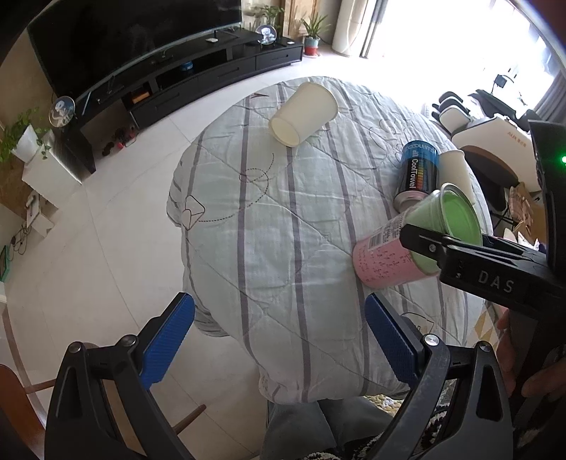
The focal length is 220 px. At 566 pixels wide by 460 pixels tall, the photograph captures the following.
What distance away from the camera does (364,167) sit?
29.5 cm

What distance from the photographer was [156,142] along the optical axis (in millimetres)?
1189

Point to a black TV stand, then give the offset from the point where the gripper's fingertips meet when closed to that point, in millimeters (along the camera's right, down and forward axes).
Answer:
(184, 84), offset (-645, -1062, 1020)

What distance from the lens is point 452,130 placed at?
44.81 inches

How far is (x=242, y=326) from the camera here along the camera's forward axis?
215mm

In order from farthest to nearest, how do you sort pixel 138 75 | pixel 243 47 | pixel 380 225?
1. pixel 243 47
2. pixel 138 75
3. pixel 380 225

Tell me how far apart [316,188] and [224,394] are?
0.933m

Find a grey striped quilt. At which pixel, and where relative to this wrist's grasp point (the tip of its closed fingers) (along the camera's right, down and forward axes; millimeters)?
(269, 219), offset (-10, -50, 124)

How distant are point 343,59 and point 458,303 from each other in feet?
8.618

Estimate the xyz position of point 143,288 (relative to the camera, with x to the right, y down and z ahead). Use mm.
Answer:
(-647, 267, 878)

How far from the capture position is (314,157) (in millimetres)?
294

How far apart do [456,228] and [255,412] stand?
100.6 cm

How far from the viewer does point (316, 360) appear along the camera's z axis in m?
0.202

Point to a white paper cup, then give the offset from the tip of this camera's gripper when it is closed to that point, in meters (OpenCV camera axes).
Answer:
(301,115), offset (0.032, -0.190, 0.128)

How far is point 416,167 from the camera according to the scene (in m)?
0.241

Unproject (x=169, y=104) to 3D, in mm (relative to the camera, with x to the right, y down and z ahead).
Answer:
(-761, -900, 1198)

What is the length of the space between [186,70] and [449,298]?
180.6cm

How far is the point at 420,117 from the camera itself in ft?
1.215

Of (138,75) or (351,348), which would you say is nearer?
(351,348)

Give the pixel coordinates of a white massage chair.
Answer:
[491, 130]

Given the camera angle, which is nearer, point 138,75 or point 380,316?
point 380,316
